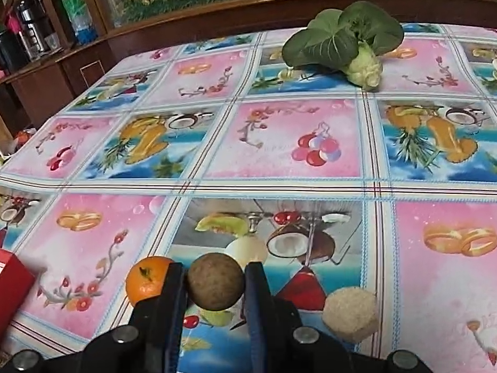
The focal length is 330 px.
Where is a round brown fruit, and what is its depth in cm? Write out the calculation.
Pixel: (214, 276)
Endpoints: (211, 252), (219, 311)
Apparent span = sqrt((219 - 211)^2 + (311 - 252)^2) = 60 px
Actual span: about 2.1 cm
Depth = focal length * actual span / apparent span = 330 * 2.1 / 60 = 11.6 cm
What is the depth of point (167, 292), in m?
0.099
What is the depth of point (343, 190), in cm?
21.1
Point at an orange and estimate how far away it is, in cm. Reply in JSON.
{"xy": [146, 278], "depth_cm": 16.3}
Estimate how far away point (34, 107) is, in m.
1.507
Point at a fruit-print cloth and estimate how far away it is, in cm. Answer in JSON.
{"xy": [466, 192], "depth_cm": 17.5}
